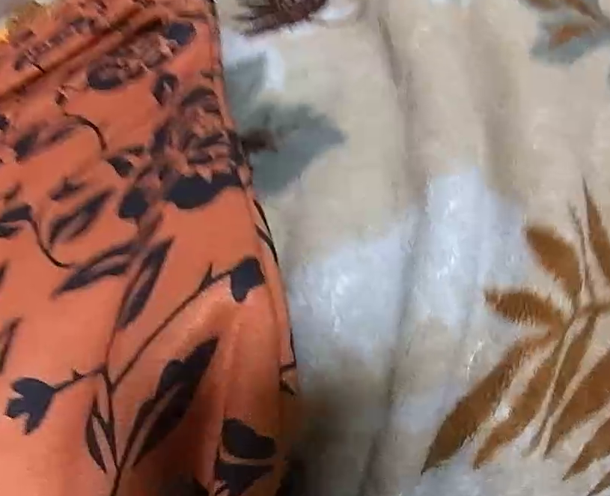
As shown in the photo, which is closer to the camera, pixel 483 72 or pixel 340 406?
pixel 340 406

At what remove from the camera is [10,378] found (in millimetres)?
129

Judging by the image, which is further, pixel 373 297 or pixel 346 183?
pixel 346 183

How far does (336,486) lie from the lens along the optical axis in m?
0.113

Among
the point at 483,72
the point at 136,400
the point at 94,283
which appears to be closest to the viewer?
the point at 136,400

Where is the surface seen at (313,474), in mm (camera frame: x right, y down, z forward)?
(4, 61, 114)

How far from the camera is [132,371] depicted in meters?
0.116

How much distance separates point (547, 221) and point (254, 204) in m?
0.092

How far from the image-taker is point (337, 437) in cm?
11.8

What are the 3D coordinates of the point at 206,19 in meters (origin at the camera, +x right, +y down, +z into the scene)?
(-0.046, -0.131, 0.230)

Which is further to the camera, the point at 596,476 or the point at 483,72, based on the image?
the point at 483,72

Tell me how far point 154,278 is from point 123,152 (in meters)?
0.073

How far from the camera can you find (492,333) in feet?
0.404

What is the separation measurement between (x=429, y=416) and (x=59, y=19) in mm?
394

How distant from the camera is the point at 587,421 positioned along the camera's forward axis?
0.115 meters

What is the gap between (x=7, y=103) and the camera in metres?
0.265

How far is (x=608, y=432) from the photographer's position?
11.4cm

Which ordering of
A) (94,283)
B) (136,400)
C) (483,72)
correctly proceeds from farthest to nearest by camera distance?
(483,72), (94,283), (136,400)

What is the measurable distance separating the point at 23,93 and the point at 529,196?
300 mm

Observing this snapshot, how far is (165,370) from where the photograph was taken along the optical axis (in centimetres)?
11.4

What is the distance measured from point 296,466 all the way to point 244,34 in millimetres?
206

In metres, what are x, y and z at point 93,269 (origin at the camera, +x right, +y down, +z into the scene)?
(-0.070, 0.005, 0.142)
